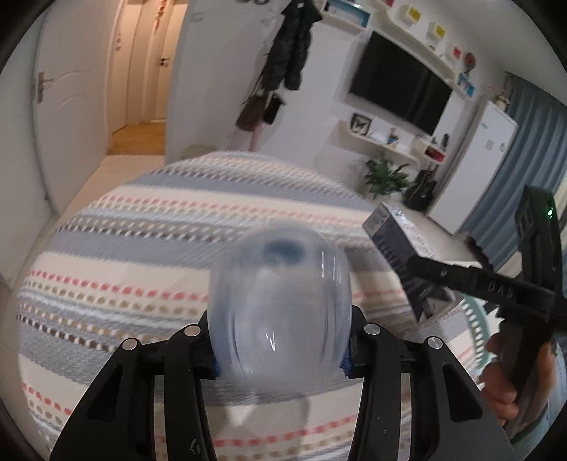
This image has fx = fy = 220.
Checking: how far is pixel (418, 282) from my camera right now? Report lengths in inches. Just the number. 6.9
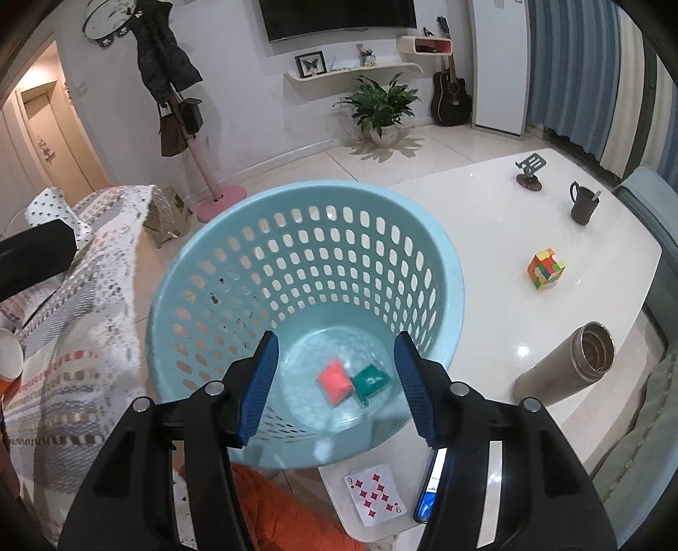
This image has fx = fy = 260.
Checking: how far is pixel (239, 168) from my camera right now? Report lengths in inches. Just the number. 64.2
